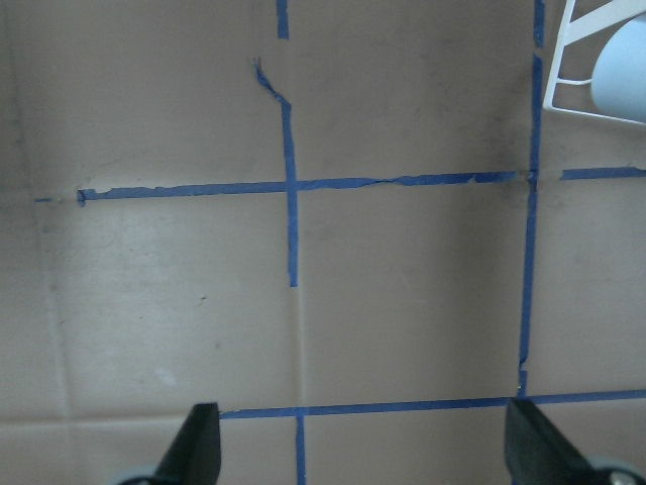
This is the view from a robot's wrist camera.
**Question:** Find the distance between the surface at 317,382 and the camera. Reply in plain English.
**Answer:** The surface at 317,382 sits 49.2 centimeters from the camera.

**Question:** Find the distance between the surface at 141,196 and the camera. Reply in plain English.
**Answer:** The surface at 141,196 sits 45.3 centimeters from the camera.

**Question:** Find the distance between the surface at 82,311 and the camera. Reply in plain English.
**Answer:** The surface at 82,311 sits 47.2 centimeters from the camera.

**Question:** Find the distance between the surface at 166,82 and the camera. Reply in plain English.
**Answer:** The surface at 166,82 sits 43.5 centimeters from the camera.

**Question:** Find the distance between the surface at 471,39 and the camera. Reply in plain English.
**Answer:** The surface at 471,39 sits 43.5 centimeters from the camera.

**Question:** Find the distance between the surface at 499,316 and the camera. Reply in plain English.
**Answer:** The surface at 499,316 sits 48.4 centimeters from the camera.

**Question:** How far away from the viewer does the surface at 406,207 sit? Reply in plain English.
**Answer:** The surface at 406,207 appears at a camera distance of 46.1 centimeters.

